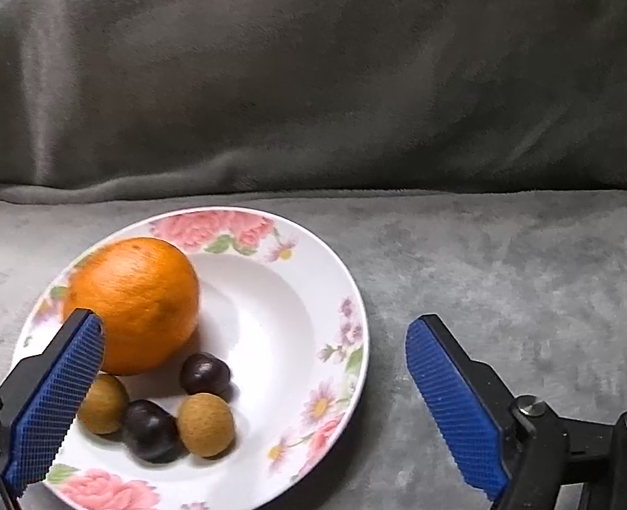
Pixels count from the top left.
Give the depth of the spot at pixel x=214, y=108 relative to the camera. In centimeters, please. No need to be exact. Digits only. 25
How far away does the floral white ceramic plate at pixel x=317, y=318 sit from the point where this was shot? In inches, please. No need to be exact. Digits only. 8
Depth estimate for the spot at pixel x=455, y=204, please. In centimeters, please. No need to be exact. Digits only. 26
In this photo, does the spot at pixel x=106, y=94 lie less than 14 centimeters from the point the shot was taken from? No
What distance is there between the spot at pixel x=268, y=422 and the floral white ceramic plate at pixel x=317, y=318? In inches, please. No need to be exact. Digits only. 2
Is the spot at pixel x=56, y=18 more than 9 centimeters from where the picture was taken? Yes
